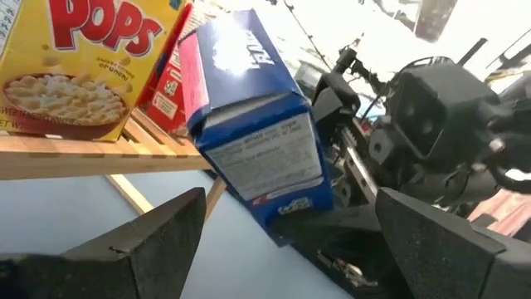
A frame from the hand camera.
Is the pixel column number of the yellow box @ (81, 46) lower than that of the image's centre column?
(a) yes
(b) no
a
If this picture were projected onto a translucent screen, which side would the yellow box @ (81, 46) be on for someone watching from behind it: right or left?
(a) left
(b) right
b
